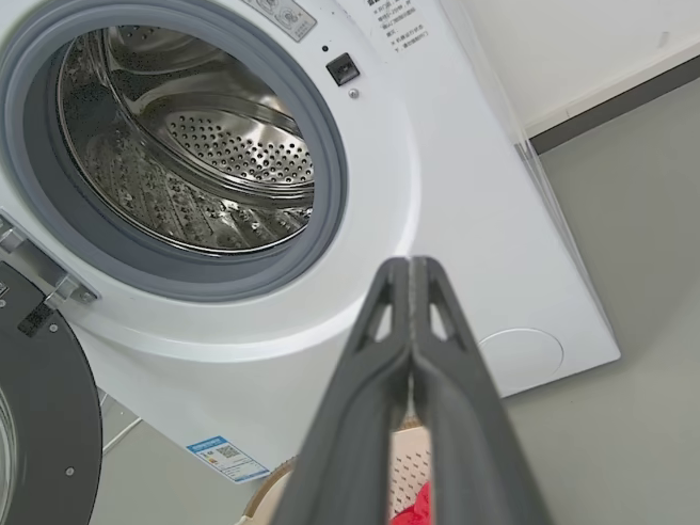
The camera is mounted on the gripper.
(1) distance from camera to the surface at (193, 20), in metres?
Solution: 0.443 m
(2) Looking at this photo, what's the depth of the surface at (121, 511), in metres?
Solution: 1.070 m
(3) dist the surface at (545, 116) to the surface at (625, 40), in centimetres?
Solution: 19.9 cm
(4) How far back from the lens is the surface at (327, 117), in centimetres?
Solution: 48.7 cm
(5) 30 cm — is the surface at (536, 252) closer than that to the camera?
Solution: no
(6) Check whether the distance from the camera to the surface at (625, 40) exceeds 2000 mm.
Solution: no
